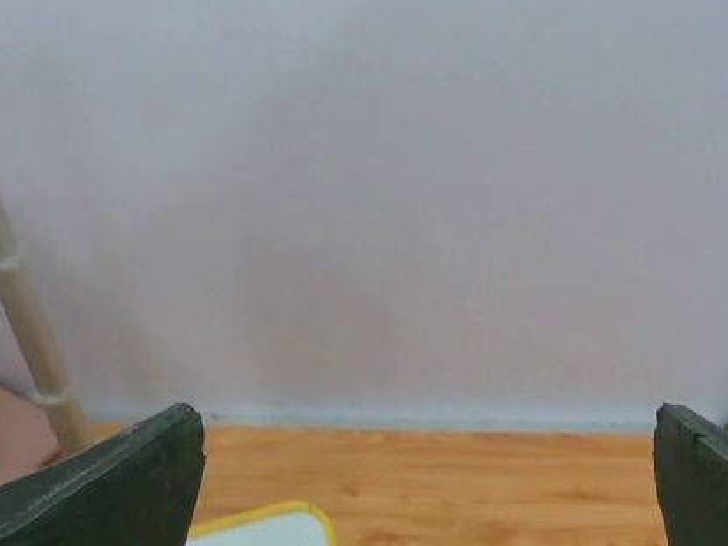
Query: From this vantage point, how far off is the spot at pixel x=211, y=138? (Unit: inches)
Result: 27.8 inches
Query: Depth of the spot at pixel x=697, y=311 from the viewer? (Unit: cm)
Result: 77.7 centimetres
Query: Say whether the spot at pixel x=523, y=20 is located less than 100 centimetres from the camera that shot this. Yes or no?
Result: Yes
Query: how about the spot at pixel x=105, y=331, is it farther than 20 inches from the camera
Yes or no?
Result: Yes
